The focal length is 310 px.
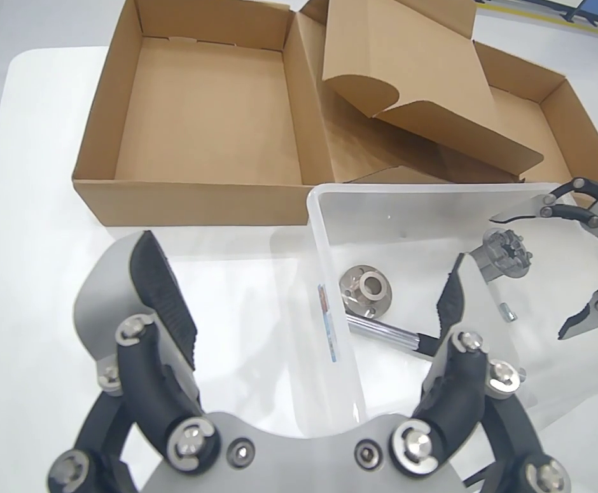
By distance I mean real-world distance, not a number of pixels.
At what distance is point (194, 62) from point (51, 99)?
0.617 ft

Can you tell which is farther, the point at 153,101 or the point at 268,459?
the point at 153,101

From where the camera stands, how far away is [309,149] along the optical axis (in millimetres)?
355

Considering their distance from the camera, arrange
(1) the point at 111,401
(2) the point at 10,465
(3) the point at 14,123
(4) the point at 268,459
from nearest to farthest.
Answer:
1. (4) the point at 268,459
2. (1) the point at 111,401
3. (2) the point at 10,465
4. (3) the point at 14,123

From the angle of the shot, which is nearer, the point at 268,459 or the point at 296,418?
the point at 268,459

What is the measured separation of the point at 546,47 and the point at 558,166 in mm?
2497

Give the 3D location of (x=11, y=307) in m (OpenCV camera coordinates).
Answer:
(-0.254, 0.054, 0.248)

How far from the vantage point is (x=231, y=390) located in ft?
0.861

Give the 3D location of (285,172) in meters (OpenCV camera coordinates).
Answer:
(-0.017, -0.092, 0.374)

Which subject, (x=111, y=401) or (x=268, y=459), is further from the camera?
(x=111, y=401)

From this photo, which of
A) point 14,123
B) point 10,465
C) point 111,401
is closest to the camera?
point 111,401

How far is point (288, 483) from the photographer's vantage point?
0.057 metres

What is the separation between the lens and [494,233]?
0.329 m

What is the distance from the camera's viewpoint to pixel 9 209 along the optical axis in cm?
28.0

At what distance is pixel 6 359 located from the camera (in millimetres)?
232

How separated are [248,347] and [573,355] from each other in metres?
0.374

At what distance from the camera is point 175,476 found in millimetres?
58

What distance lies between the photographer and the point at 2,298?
9.79 inches

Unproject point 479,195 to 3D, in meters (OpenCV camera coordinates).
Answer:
(0.183, -0.052, 0.310)

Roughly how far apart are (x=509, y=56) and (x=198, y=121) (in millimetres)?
547

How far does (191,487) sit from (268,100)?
0.438m

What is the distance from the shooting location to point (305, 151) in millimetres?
366

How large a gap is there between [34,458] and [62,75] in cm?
41.8
